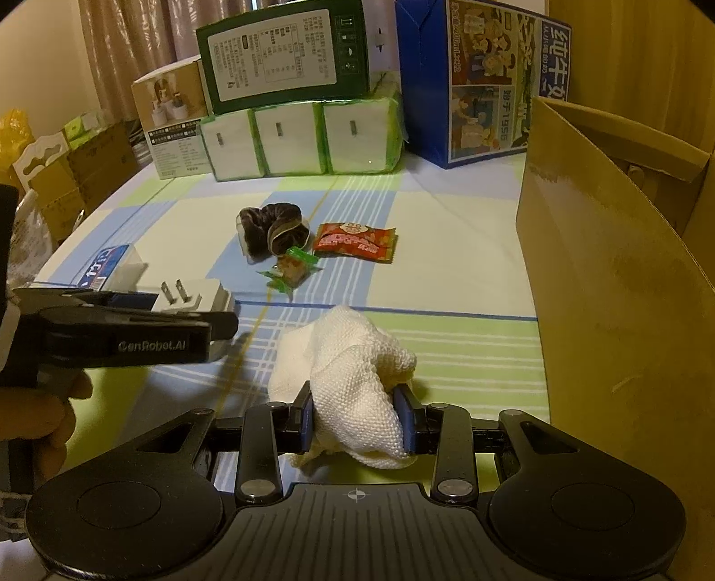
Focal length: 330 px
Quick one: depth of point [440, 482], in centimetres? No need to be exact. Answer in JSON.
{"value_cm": 6}
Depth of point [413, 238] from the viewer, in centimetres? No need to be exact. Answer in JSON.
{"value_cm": 29}
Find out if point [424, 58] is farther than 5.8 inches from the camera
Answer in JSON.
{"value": true}
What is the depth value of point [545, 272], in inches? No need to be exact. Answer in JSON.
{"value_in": 8}
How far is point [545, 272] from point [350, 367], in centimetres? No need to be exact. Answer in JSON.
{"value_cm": 16}
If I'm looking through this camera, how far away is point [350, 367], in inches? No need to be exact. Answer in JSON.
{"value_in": 5}
